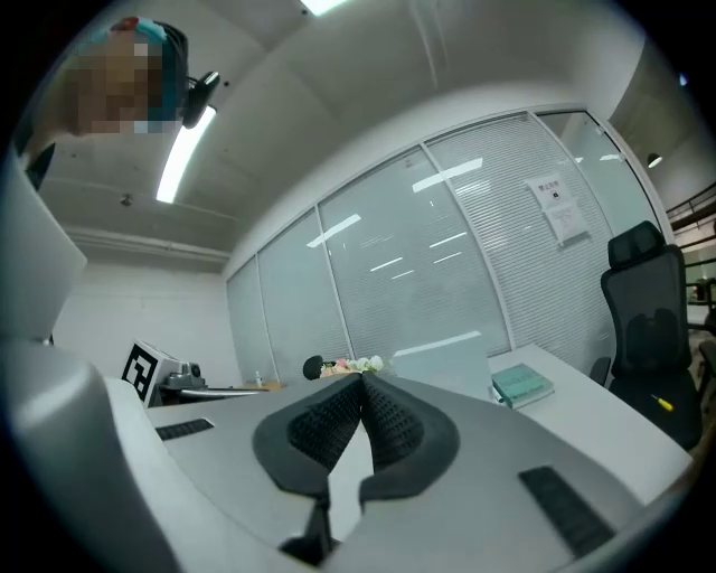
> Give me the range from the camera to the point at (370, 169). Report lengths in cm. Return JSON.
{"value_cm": 142.9}
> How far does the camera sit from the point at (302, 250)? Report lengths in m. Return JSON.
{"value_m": 1.778}
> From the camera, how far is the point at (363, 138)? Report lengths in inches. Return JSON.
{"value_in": 60.1}
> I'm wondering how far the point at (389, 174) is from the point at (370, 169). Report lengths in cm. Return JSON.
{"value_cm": 20.5}
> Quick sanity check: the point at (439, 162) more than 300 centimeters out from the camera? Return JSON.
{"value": false}
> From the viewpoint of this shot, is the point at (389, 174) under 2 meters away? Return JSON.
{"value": true}
